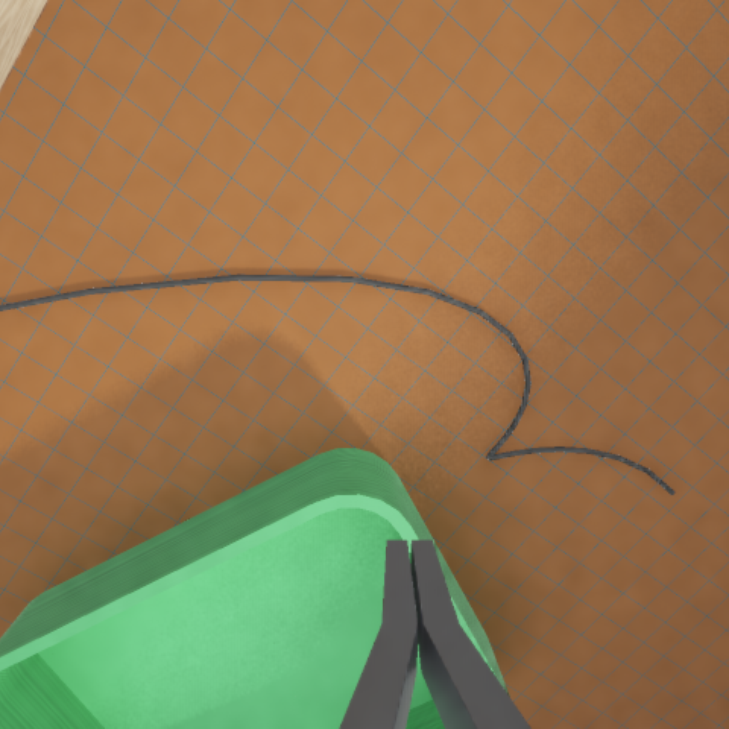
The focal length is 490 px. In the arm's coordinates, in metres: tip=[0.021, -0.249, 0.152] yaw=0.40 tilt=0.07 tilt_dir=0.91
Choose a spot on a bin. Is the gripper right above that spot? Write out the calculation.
Bin: pixel (224, 623)
Where the gripper would land: (366, 373)
Offset right in the picture ≈ -0.093 m
Offset up in the picture ≈ -0.165 m
Picture right, in the arm's axes = (cos(yaw), sin(yaw)) = (cos(0.40), sin(0.40)) = (0.921, 0.389)
Picture up, in the arm's axes = (-sin(yaw), cos(yaw)) = (-0.389, 0.921)
Move = offset right × picture right + offset up × picture up = -0.093 × (0.921, 0.389) + (-0.165) × (-0.389, 0.921) = (-0.021, -0.188) m
Goal = tip + move = (0.021, -0.249) + (-0.021, -0.188) = (0.000, -0.437) m
Length of the move = √((-0.021)² + (-0.188)²) = 0.189 m
Lined up (within 0.02 m)? 0.189 ≥ 0.02, so no
